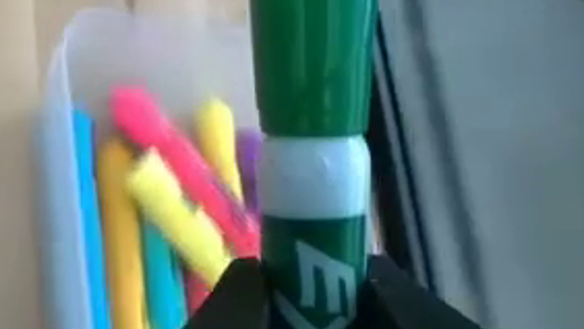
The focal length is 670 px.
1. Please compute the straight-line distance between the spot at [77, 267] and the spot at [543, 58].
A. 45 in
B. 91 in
B
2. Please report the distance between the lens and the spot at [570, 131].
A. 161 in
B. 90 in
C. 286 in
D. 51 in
B
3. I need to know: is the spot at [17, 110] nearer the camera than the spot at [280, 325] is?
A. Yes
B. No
B
